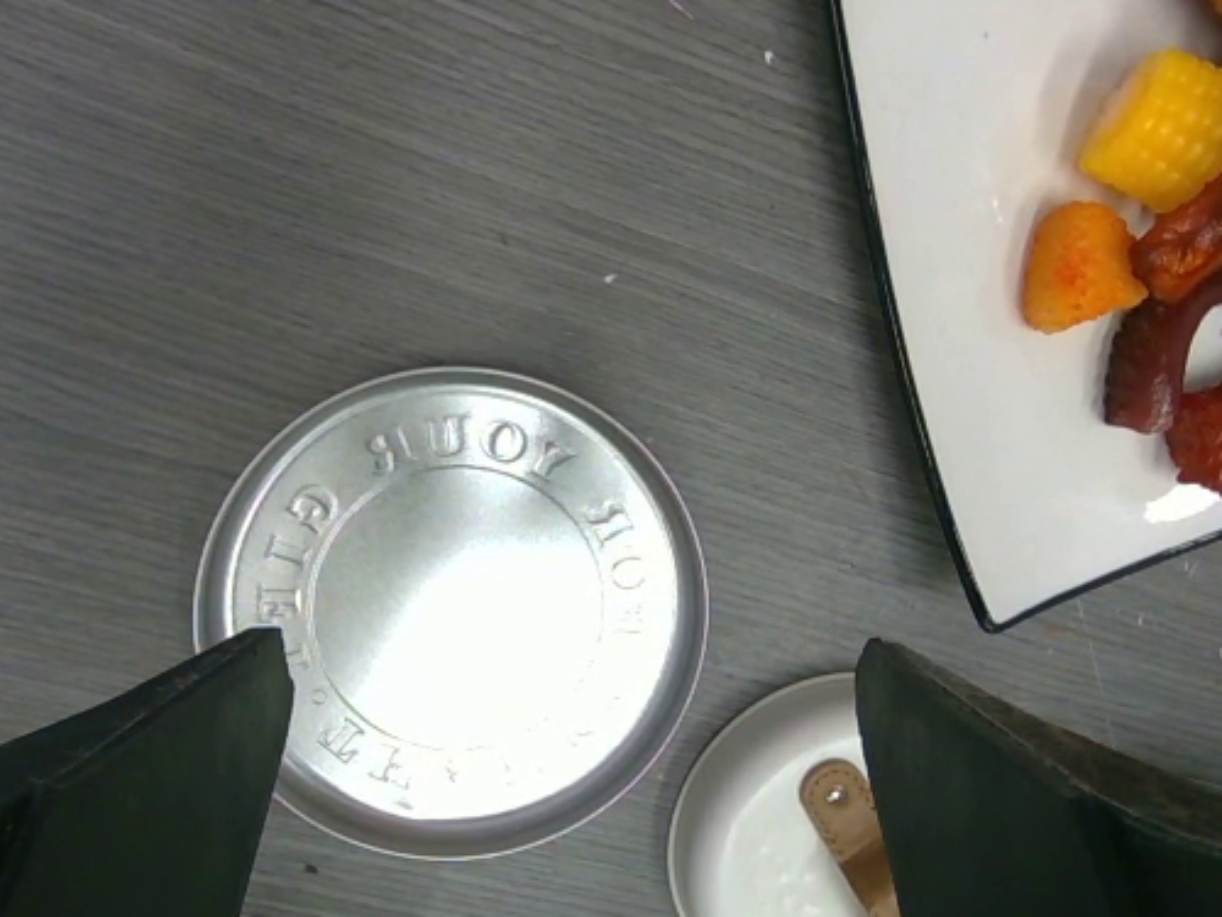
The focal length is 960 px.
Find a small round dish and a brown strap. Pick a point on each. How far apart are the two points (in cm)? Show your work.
Small round dish: pixel (472, 558), depth: about 26.9 cm
Brown strap: pixel (837, 795), depth: about 27.2 cm
Difference in the image plane: about 12.3 cm
Depth difference = 27.2 - 26.9 = 0.3 cm
Straight-line distance = sqrt(difference in the image plane^2 + depth difference^2) = sqrt(12.3^2 + 0.3^2) = 12.3 cm
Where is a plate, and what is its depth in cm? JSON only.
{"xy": [983, 62], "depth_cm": 25.4}
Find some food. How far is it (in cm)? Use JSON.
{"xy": [1174, 123], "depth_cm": 23.8}
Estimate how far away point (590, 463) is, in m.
0.27
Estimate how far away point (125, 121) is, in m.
0.23
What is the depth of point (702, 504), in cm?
27.8
